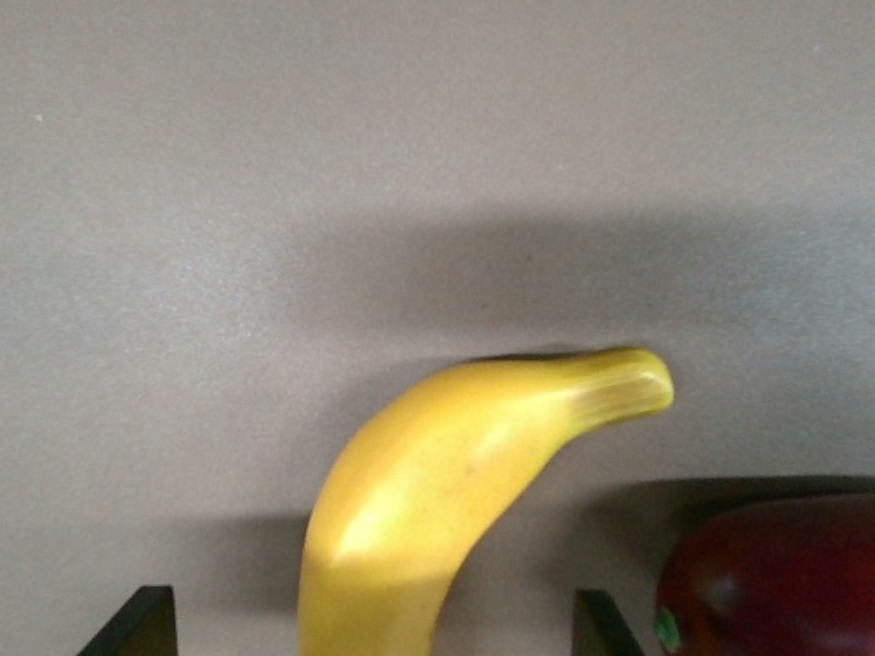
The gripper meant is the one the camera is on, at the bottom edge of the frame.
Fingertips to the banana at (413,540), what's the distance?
29 mm

